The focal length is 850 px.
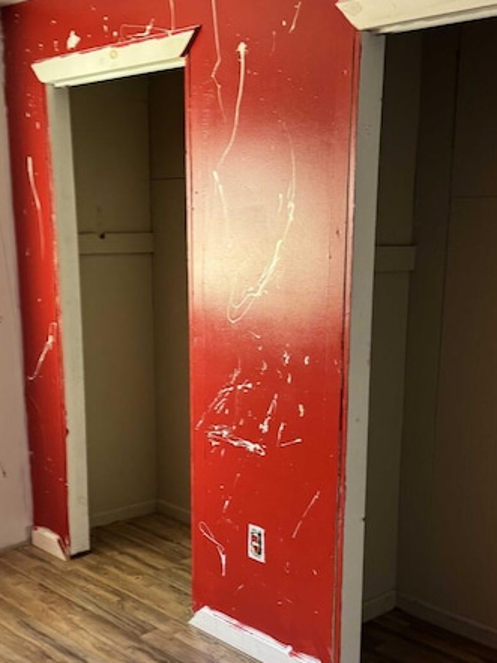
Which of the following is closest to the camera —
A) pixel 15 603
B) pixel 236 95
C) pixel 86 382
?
pixel 236 95

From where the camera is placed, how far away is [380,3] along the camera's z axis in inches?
92.3

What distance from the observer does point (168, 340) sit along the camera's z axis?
430 centimetres

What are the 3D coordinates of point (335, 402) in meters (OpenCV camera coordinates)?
(0.26, 0.22, 2.58)

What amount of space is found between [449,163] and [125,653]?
6.79 feet

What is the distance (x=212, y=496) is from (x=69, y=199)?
4.68 feet

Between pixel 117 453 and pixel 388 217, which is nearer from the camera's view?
pixel 388 217

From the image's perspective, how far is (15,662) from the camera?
2892mm

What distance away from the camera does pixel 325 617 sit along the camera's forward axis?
2.66 meters

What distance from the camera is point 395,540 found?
330 centimetres

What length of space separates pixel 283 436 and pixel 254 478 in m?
0.22

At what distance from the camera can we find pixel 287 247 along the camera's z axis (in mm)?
2668

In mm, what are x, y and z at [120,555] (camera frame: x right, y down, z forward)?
(-583, 1024, 3826)

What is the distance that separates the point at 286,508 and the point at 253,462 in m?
0.20

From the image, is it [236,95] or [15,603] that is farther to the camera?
[15,603]

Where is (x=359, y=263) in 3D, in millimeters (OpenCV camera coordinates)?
(323, -191, 2507)

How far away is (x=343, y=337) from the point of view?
8.31 ft

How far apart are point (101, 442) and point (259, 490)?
1.57 meters

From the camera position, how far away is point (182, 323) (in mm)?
4197

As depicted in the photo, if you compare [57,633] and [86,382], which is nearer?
[57,633]

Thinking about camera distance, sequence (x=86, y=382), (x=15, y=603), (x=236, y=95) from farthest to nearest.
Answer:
1. (x=86, y=382)
2. (x=15, y=603)
3. (x=236, y=95)

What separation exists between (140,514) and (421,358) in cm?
188

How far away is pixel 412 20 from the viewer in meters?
2.30
